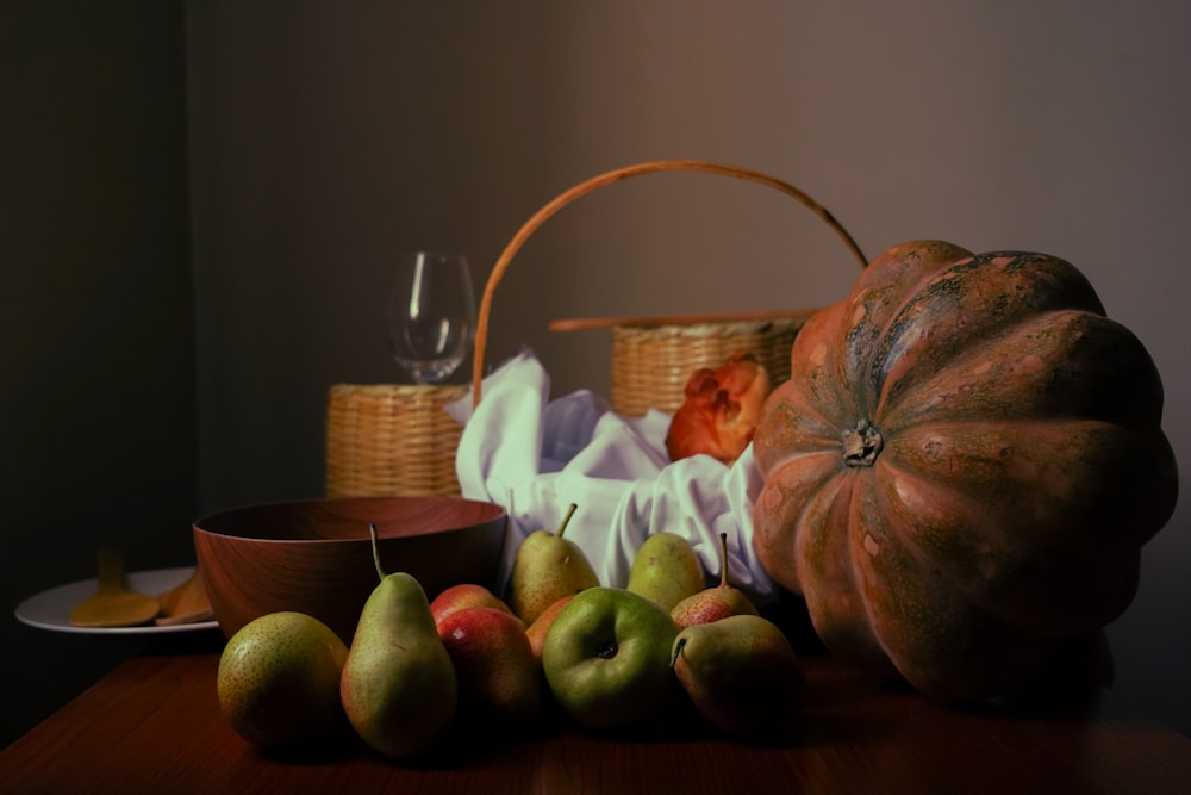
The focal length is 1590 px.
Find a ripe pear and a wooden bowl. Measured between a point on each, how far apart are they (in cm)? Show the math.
Ripe pear: pixel (399, 669), depth: about 89.8 cm
Wooden bowl: pixel (340, 554), depth: about 101.7 cm
Gap in the image plane: about 7.4 cm
Depth gap = 101.7 - 89.8 = 11.9 cm
Distance = sqrt(gap in the image plane^2 + depth gap^2) = sqrt(7.4^2 + 11.9^2) = 14.0 cm
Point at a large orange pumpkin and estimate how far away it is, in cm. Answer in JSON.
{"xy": [961, 466], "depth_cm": 93.5}
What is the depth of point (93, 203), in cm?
161.7
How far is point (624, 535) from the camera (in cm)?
118.7
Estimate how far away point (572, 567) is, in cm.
111.4
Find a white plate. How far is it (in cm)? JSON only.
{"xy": [76, 592], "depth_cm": 122.1}
